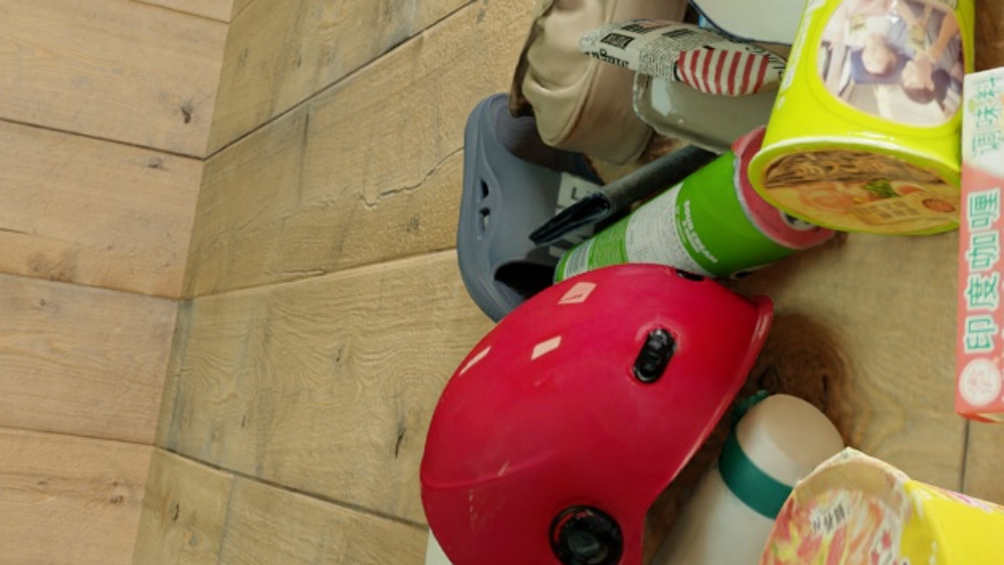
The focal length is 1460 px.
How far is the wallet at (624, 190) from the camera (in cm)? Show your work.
Opposite edges: (535, 244), (707, 149)
Real size ≈ 12.9 cm
Apparent size = sqrt((707 - 535)^2 + (244 - 149)^2) = 196 px
Distance = focal length * real size / apparent size = 1460 * 12.9 / 196 = 96.1 cm
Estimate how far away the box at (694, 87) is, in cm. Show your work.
Opposite edges: (578, 46), (772, 106)
Real size ≈ 12.2 cm
Apparent size = sqrt((772 - 578)^2 + (106 - 46)^2) = 203 px
Distance = focal length * real size / apparent size = 1460 * 12.2 / 203 = 87.7 cm
